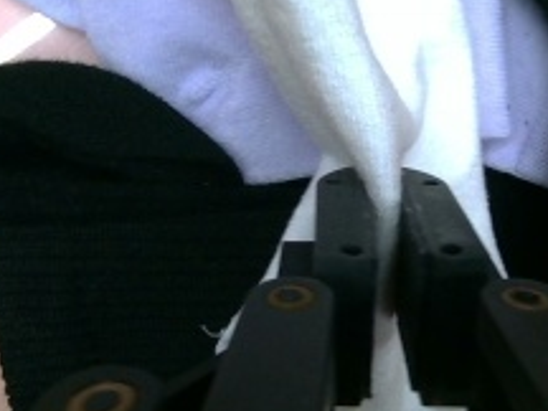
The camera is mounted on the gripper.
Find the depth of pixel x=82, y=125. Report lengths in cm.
Close to 11.2 centimetres.
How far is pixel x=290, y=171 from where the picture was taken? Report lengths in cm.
Depth: 11.5 centimetres.
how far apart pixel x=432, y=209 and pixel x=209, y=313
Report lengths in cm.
About 5.4 centimetres.
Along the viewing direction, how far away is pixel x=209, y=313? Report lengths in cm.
The depth is 11.9 centimetres.
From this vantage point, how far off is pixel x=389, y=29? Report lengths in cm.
It's about 9.6 centimetres away.
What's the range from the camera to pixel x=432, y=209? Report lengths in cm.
The camera is 9.0 centimetres from pixel x=432, y=209.
